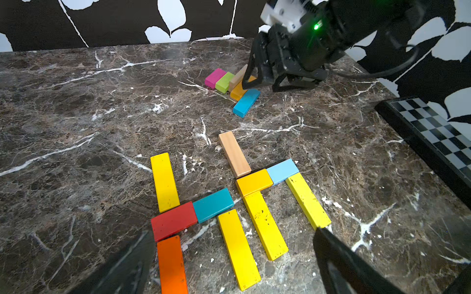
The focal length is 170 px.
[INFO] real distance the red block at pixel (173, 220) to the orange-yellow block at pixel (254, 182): 137 mm
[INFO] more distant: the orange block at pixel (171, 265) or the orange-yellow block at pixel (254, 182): the orange-yellow block
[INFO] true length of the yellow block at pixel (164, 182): 89 mm
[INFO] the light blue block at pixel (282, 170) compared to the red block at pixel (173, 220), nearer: the red block
